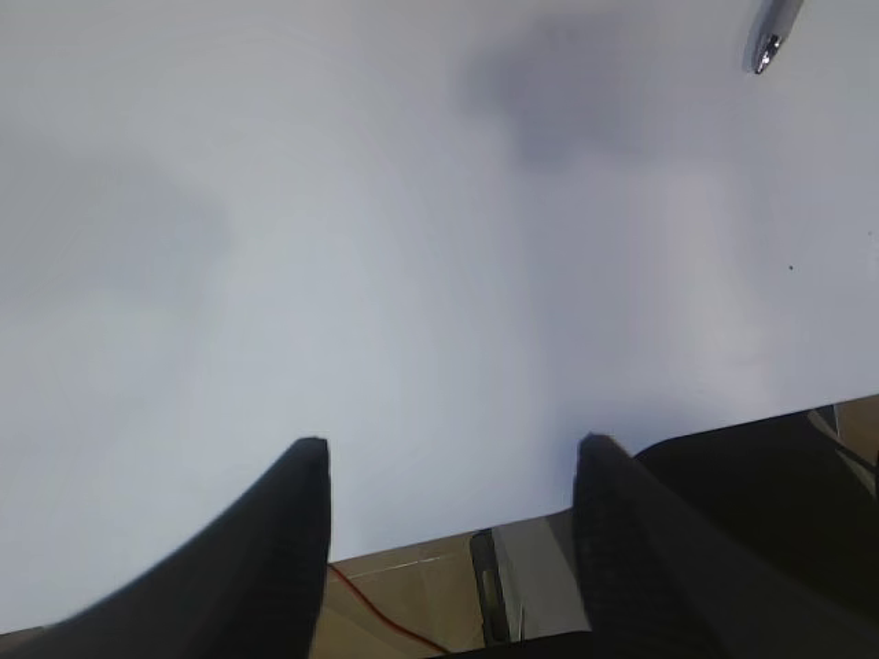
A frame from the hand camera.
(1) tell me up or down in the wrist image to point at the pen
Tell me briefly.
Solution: That's a move up.
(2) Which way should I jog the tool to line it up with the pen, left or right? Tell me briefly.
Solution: Right, no doubt.
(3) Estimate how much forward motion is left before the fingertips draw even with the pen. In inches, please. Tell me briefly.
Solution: About 9.0 in.
